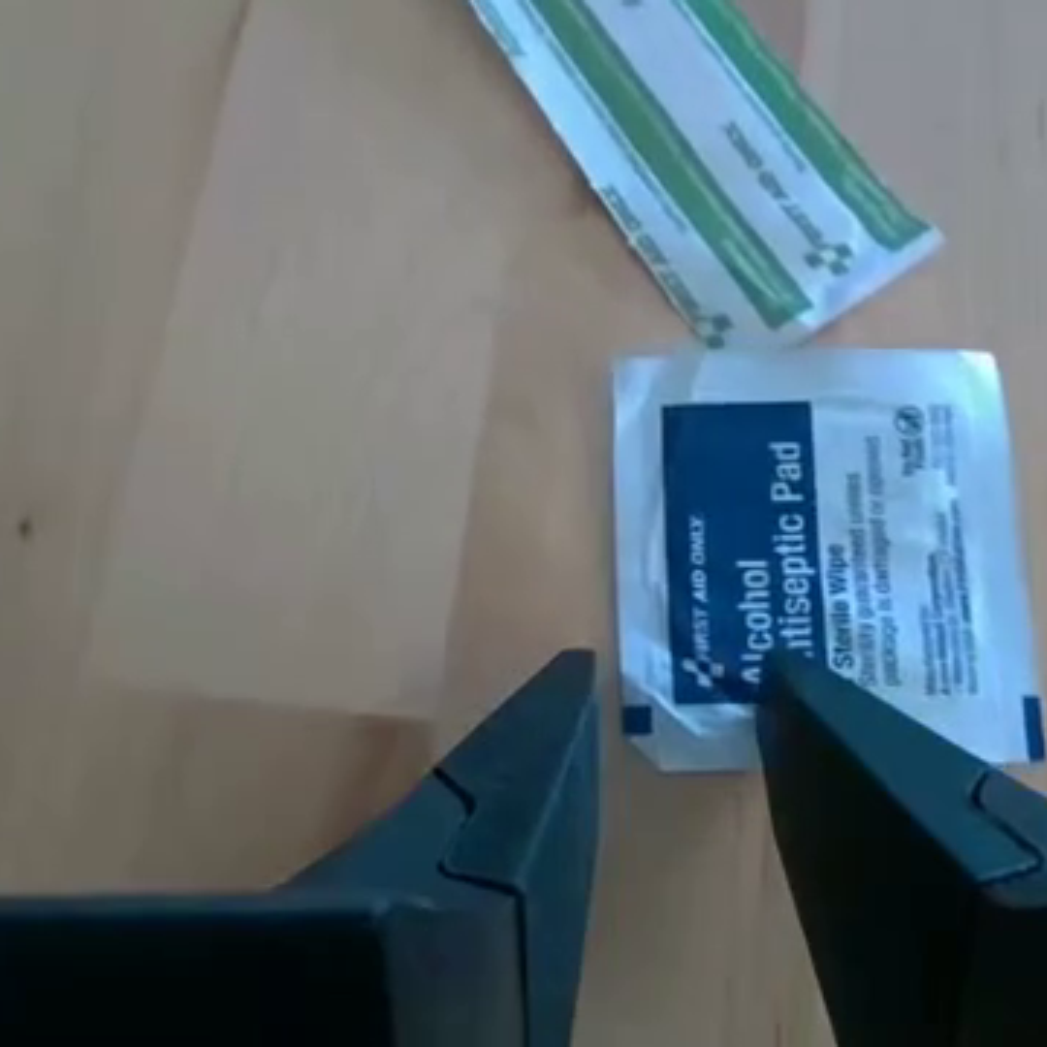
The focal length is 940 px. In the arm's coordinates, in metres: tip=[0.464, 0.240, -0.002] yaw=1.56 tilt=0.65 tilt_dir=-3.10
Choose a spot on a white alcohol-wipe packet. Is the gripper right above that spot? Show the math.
White alcohol-wipe packet: at (836, 554)
Where the gripper would land: (687, 685)
Offset right in the image ≈ 0.017 m
Offset up in the image ≈ 0.015 m
Image right, in the arm's axes = (cos(yaw), sin(yaw)) = (cos(1.56), sin(1.56)) = (0.011, 1.000)
Image up, in the arm's axes = (-sin(yaw), cos(yaw)) = (-1.000, 0.011)
Move = offset right × image right + offset up × image up = 0.017 × (0.011, 1.000) + 0.015 × (-1.000, 0.011) = (-0.015, 0.017) m
Goal = tip + move = (0.464, 0.240) + (-0.015, 0.017) = (0.449, 0.257) m
Length of the move = √((-0.015)² + 0.017²) = 0.023 m
Lined up (within 0.02 m)? 0.023 ≥ 0.02, so no
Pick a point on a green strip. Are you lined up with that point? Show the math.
Green strip: at (705, 146)
Where the gripper would land: (687, 685)
Offset right in the image ≈ 0.003 m
Offset up in the image ≈ 0.070 m
Image right, in the arm's axes = (cos(yaw), sin(yaw)) = (cos(1.56), sin(1.56)) = (0.011, 1.000)
Image up, in the arm's axes = (-sin(yaw), cos(yaw)) = (-1.000, 0.011)
Move = offset right × image right + offset up × image up = 0.003 × (0.011, 1.000) + 0.070 × (-1.000, 0.011) = (-0.070, 0.004) m
Goal = tip + move = (0.464, 0.240) + (-0.070, 0.004) = (0.394, 0.244) m
Length of the move = √((-0.070)² + 0.004²) = 0.070 m
Lined up (within 0.02 m)? 0.070 ≥ 0.02, so no
